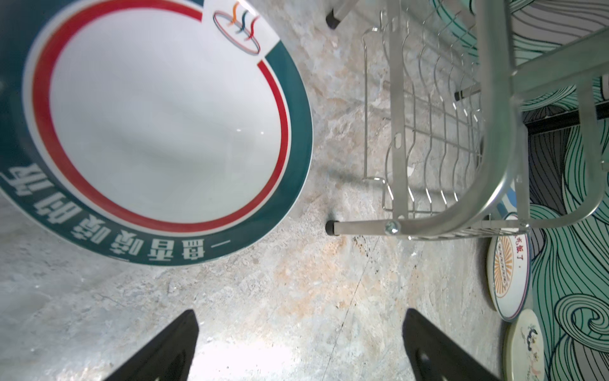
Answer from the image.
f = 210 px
- To get my fingers lined up with the rack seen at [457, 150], which way and how far do I move sideways? Measure in cm. Leave out the unit. Positive means right.
= +29
- How far does the TCP still need to travel forward to reach the level of the rack? Measure in cm. Leave out the unit.
= 32
- tool tip to the red-and-teal-rimmed plate seen at [157, 126], distance please
Measure in cm. Leave out the unit.
= 15
